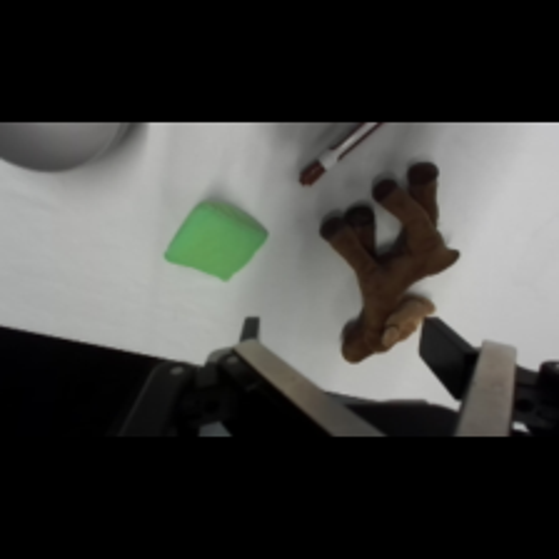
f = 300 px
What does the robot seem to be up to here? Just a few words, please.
Reaching toward tabletop objects
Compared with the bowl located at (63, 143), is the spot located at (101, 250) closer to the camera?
No
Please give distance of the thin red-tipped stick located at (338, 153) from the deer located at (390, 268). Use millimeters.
I'd say 137 mm.
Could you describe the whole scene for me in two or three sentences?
A gripper with two jaws hovers over a white surface holding a few objects. A brown plush animal lies on its side near a green block, and a brush-like item with a reddish tip sits near the top. Part of a rounded grey object shows in the upper left corner.
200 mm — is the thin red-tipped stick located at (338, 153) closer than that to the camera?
No
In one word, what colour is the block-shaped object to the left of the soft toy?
Green
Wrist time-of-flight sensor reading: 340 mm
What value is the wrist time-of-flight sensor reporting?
The wrist time-of-flight sensor is reporting 340 mm.
